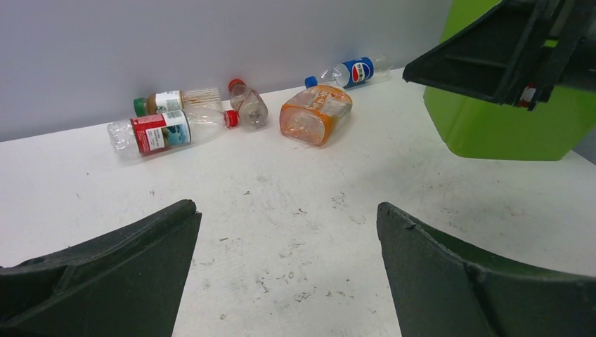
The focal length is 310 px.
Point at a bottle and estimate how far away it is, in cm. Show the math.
Pixel: (351, 73)
Opposite edges: (345, 61), (352, 86)
Apparent size = sqrt((352 - 345)**2 + (86 - 61)**2) = 26 px
Actual size ~ 6.0 cm
Depth = focal length * actual size / apparent size = 310 * 6.0 / 26 = 71.5 cm
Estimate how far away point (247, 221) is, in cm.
46.7
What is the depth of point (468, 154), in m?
0.583
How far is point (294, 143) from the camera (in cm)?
59.7
